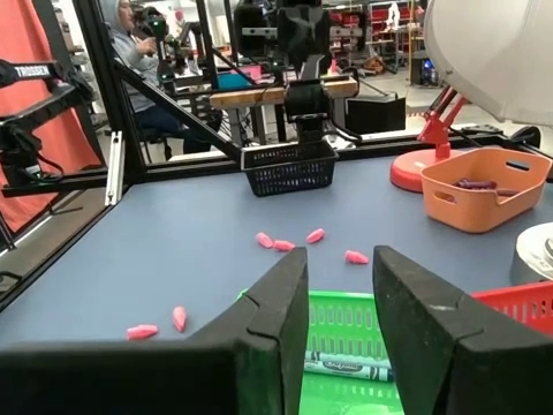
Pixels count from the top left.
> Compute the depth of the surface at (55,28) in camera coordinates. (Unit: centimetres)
347.0 cm
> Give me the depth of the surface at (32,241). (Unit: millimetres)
2828 mm
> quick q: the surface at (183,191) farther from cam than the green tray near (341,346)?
yes
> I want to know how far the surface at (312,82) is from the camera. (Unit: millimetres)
668 mm
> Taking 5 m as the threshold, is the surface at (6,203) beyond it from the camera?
no
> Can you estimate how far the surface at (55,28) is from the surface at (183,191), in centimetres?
366.3 cm
